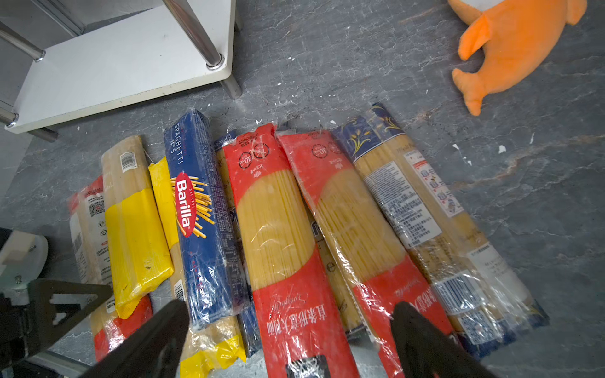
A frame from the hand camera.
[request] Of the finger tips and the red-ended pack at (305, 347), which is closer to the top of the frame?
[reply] the finger tips
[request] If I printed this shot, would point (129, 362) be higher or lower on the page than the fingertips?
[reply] lower
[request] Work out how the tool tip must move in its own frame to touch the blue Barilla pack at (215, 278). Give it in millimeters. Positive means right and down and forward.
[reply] [-77, 95, 101]
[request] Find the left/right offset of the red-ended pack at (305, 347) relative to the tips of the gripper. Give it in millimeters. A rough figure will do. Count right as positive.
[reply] 16
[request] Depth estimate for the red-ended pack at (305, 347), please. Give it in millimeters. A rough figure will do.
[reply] 189
